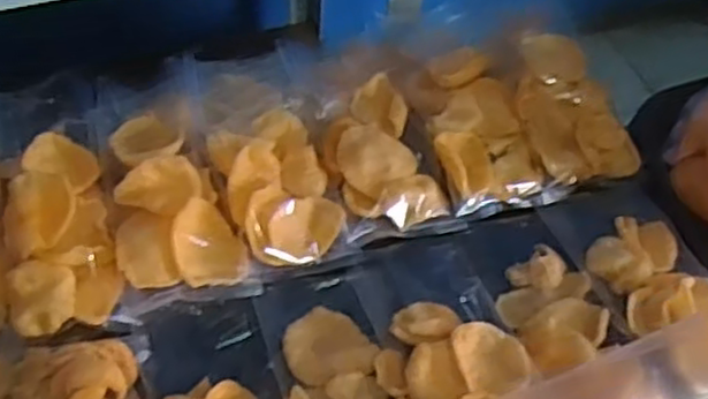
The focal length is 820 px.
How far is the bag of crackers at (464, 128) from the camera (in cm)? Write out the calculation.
Edges: (447, 13), (483, 215)
Real size ≈ 16.5 cm
Size in pixels = √((483 − 447)² + (215 − 13)²) = 205 px
Depth = focal length × real size ÷ size in pixels = 820 × 16.5 ÷ 205 = 66.0 cm
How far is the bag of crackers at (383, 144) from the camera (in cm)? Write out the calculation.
Edges: (362, 63), (433, 234)
Real size ≈ 14.5 cm
Size in pixels = √((433 − 362)² + (234 − 63)²) = 185 px
Depth = focal length × real size ÷ size in pixels = 820 × 14.5 ÷ 185 = 64.3 cm
